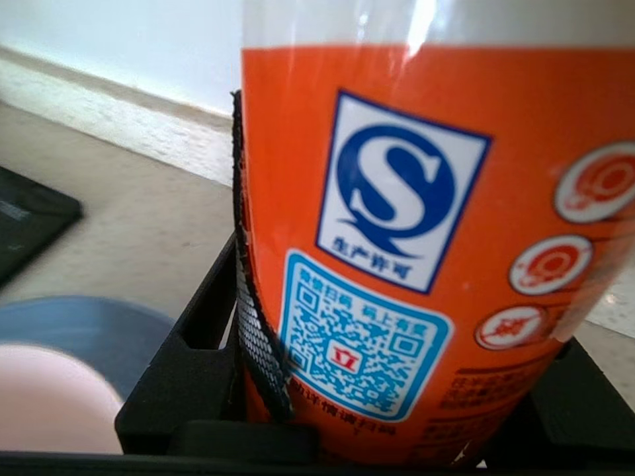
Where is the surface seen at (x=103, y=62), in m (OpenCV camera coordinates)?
(-0.158, -0.130, 0.316)

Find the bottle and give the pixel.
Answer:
[423,251]

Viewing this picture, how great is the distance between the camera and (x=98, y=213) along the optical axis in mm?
280

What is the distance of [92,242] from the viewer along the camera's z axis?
0.262 meters

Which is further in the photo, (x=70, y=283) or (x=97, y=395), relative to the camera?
(x=70, y=283)

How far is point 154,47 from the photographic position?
0.288 m

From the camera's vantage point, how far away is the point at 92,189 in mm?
297

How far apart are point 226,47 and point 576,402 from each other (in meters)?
0.261

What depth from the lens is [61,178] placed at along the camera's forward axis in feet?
0.999

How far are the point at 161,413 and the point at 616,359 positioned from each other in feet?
0.778

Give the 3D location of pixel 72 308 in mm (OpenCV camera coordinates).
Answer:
(-123, 35, 213)

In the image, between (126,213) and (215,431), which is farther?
(126,213)

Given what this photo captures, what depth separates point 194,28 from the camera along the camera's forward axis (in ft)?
0.864

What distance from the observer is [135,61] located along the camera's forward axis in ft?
0.991

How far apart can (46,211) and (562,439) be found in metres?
0.303

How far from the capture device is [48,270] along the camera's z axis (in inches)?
9.75

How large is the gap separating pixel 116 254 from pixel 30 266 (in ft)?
0.157

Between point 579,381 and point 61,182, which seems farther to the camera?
point 61,182
